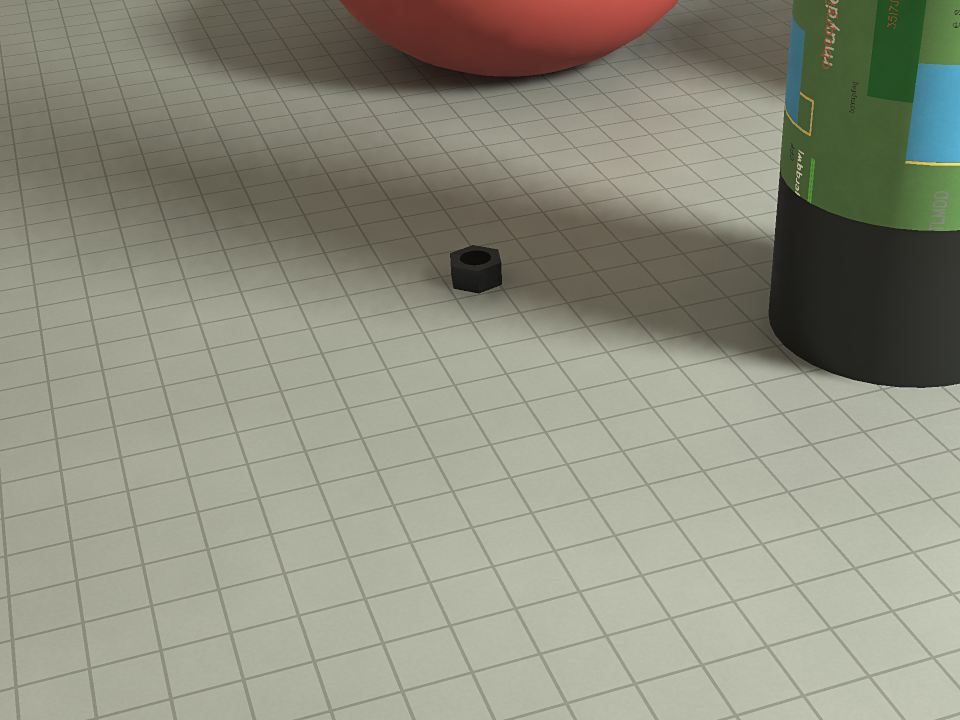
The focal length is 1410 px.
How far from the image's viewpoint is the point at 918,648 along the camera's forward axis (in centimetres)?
25.1

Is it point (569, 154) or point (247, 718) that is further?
point (569, 154)

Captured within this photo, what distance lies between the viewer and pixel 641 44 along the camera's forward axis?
52.0 centimetres

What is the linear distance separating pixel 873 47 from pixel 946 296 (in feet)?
0.194

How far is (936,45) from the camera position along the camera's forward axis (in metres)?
0.279

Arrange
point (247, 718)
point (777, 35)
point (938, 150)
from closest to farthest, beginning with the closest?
point (247, 718) < point (938, 150) < point (777, 35)

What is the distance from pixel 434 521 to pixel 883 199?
11.7cm

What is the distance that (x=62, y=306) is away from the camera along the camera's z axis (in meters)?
0.369

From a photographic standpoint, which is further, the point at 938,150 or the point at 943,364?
the point at 943,364

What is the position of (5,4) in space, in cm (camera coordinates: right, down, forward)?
(-19.9, -14.9, 59.2)

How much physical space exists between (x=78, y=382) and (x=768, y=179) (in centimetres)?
20.7

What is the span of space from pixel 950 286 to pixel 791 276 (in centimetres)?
3.7

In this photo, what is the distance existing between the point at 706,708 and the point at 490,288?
6.03 inches

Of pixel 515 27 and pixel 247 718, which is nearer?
pixel 247 718

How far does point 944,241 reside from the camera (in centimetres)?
30.1

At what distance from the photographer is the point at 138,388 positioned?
0.334m

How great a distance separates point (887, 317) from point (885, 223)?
0.023 m

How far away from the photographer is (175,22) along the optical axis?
563 millimetres

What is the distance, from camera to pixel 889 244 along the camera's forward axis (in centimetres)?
30.4

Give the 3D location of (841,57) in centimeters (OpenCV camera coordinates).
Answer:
(7.5, -6.3, 29.1)

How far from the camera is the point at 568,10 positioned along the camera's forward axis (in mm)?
449

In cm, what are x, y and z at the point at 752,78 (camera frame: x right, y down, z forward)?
(9.4, -9.7, 48.7)

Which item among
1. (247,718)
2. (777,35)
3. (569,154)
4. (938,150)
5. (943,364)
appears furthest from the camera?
(777,35)
